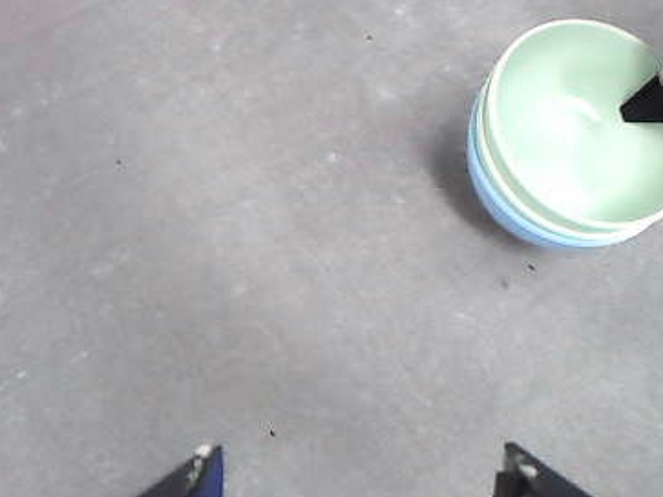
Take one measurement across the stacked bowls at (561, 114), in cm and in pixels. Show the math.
Physical span ≈ 14.6 cm
Edges: (518, 38), (629, 236)
Apparent span = √((629 − 518)² + (236 − 38)²) = 227 px
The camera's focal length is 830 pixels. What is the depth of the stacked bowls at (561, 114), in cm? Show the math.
Distance from the camera = focal length × physical span / apparent span = 830 × 14.6 / 227 = 53.4 cm
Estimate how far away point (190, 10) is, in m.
0.686
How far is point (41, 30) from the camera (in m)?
0.667
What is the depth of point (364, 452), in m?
0.523
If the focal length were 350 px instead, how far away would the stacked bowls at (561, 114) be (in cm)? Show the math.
Distance from the camera = focal length × physical span / apparent span = 350 × 14.6 / 227 = 22.5 cm
